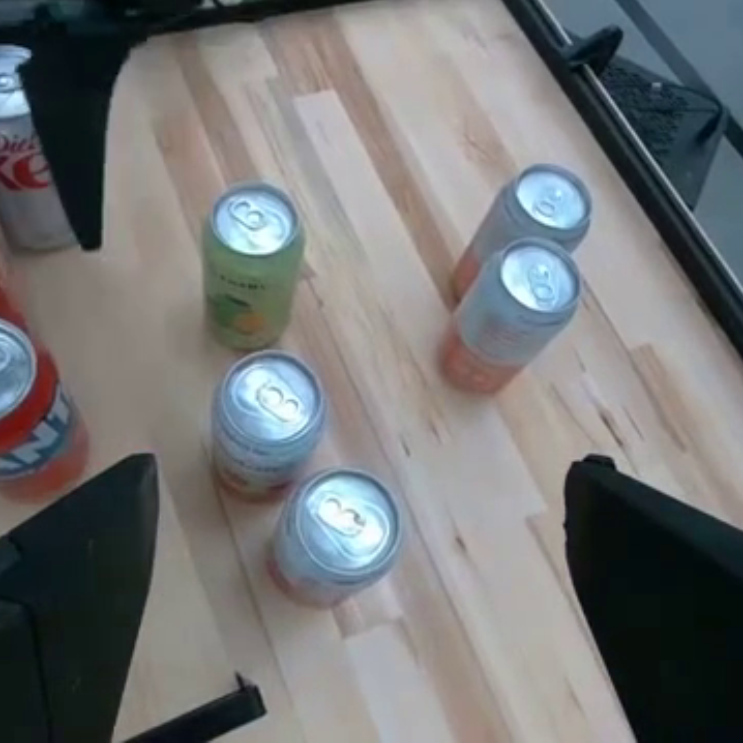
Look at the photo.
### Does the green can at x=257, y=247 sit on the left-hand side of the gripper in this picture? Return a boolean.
True

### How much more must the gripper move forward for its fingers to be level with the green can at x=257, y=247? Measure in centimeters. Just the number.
31.0

